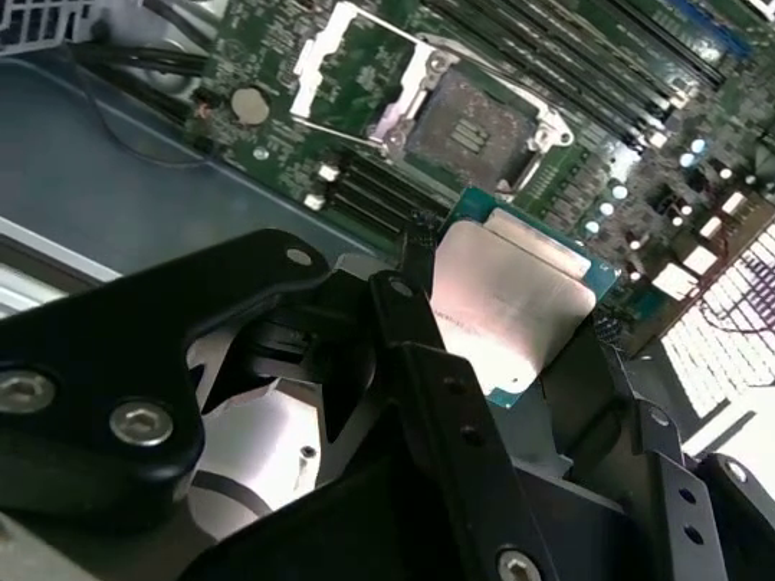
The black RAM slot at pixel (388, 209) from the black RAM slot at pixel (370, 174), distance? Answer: distance from the black RAM slot at pixel (388, 209) to the black RAM slot at pixel (370, 174) is roughly 2.4 cm
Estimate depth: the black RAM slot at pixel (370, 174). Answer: The black RAM slot at pixel (370, 174) lies at roughly 33.6 cm from the camera.
